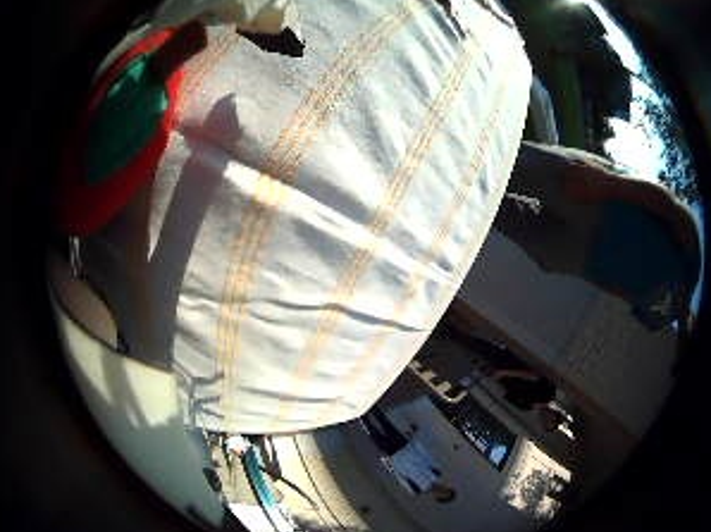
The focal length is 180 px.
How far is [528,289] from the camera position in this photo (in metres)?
0.959

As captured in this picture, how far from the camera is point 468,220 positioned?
151 mm

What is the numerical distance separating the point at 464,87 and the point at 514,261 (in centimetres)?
152.5

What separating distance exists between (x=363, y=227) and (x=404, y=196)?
0.034 metres

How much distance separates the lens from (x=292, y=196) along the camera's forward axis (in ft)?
0.263

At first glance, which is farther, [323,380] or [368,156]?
[323,380]

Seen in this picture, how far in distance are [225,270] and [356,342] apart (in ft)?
0.386

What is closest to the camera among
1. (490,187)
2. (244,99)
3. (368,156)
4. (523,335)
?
(244,99)

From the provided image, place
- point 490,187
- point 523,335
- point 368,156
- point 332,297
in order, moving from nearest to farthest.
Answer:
point 368,156 → point 332,297 → point 490,187 → point 523,335

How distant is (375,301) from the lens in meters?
0.141

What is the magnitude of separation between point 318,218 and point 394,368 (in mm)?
217

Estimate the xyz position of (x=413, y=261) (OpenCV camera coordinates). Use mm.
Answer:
(46, -3, 139)

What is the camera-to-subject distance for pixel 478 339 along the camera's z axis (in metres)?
1.495

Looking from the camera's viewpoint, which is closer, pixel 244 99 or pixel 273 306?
pixel 244 99

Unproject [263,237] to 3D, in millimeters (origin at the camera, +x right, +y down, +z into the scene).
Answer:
(-46, -13, 84)

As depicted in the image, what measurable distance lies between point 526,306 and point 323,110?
1.582 m

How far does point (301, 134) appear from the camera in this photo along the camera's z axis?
0.221ft

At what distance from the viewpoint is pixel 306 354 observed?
0.135m

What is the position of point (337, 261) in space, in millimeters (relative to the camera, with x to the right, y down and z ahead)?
(-11, -3, 109)

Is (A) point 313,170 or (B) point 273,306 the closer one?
(A) point 313,170

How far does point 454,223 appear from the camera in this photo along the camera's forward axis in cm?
14.2

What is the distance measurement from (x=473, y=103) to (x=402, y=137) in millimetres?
92

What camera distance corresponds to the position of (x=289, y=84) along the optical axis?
53 mm
